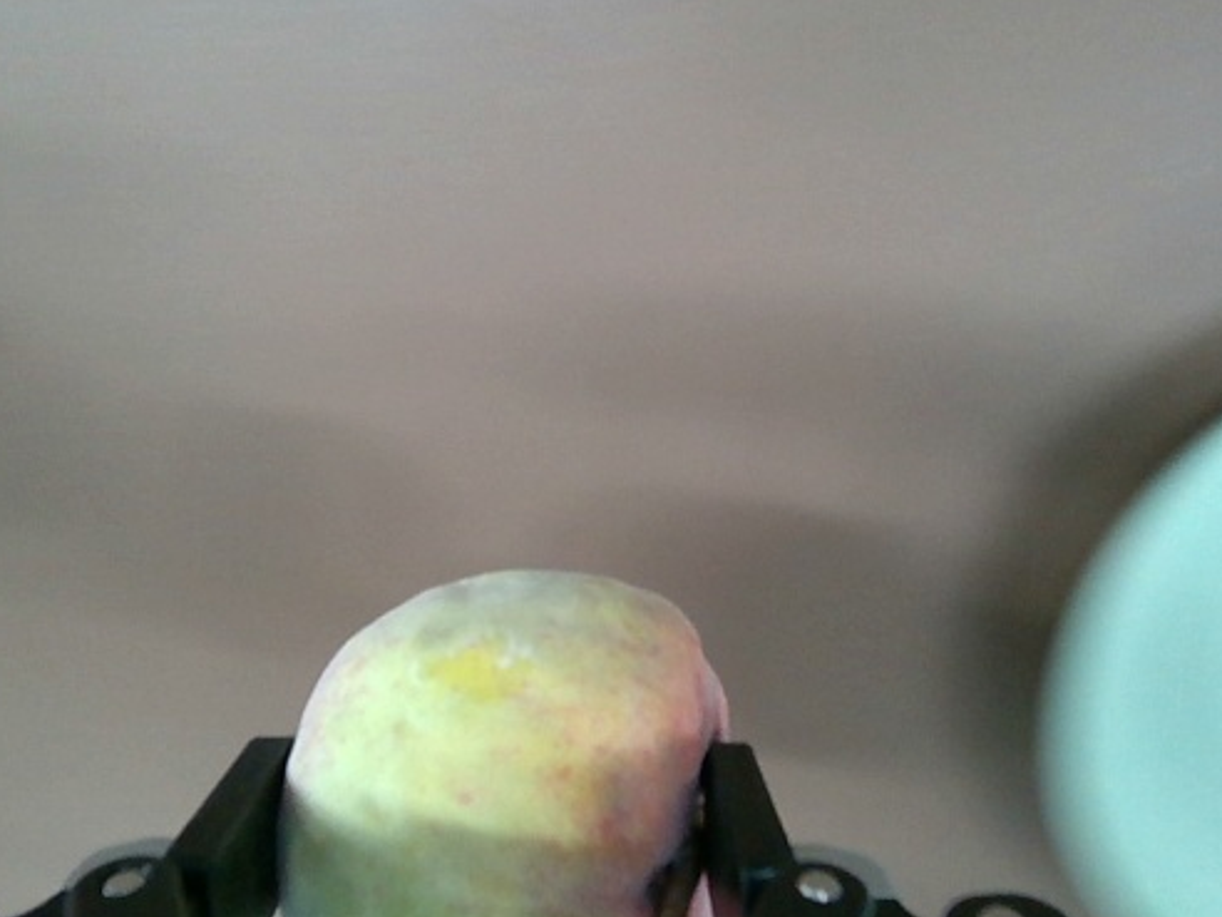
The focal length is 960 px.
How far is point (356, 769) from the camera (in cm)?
12.6
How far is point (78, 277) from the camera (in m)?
0.28
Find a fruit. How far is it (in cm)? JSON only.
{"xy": [500, 746], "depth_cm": 12.2}
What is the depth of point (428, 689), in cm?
12.8
